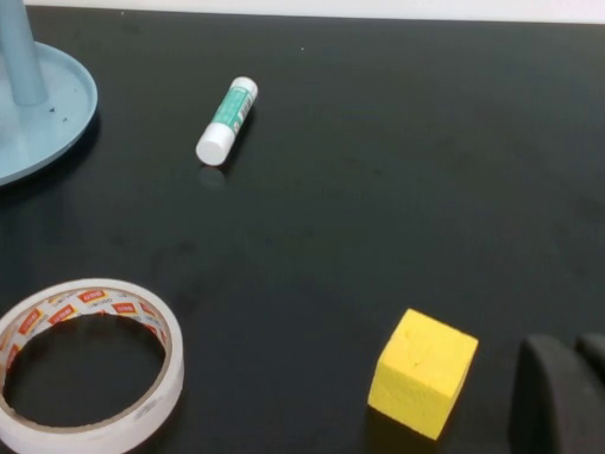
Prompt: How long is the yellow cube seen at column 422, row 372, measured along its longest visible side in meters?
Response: It measures roughly 0.051 meters.

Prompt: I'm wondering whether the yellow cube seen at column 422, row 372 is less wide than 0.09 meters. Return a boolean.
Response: True

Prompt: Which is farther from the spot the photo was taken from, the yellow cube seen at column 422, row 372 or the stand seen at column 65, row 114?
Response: That's the stand.

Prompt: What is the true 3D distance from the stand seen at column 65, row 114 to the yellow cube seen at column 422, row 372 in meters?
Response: It's about 0.312 meters.

